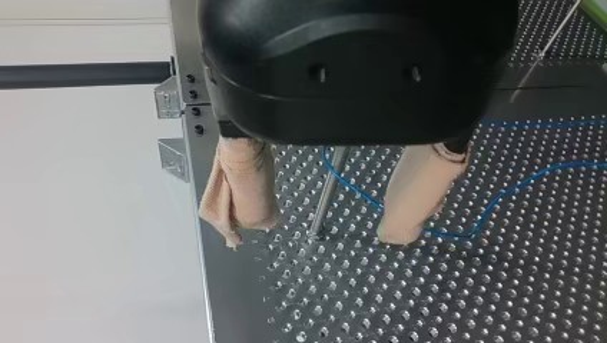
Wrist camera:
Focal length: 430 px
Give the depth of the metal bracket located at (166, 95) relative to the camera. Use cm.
56.3
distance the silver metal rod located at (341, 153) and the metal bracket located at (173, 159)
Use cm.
25.1
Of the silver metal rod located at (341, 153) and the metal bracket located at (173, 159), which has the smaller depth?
silver metal rod
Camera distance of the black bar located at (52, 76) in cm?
56.4
